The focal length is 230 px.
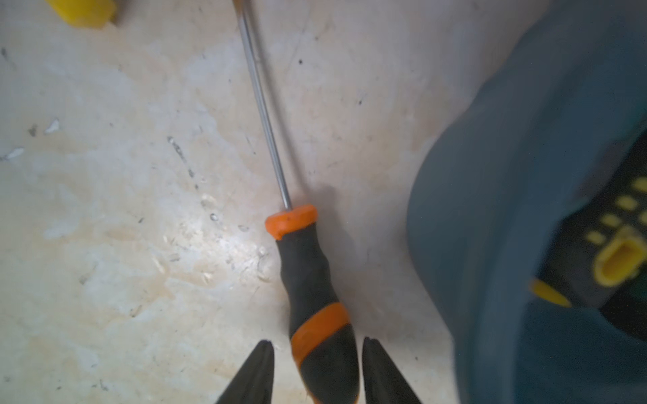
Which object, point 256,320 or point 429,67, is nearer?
point 429,67

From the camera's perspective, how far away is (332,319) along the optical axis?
0.244 ft

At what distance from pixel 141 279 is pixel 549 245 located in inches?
5.98

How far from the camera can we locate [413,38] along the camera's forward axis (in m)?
0.079

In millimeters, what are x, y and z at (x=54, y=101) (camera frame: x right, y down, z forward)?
(-101, -40, 86)

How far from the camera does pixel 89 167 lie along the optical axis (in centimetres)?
9.2

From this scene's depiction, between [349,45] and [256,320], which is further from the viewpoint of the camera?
[256,320]

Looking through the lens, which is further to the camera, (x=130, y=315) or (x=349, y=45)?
(x=130, y=315)

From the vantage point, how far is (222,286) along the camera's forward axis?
0.102 metres

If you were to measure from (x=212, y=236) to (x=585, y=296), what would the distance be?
126 mm

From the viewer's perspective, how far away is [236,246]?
97 mm

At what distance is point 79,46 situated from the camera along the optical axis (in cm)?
8.2

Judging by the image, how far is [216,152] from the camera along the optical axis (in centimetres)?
8.9

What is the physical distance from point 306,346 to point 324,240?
0.037 metres

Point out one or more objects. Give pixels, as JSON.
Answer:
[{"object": "storage box", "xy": [489, 209]}, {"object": "black-and-yellow handle", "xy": [616, 245]}]

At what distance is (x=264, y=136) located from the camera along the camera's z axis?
87mm

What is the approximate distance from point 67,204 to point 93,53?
0.058 metres

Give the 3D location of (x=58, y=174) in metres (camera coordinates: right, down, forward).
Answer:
(-0.107, -0.015, 0.093)
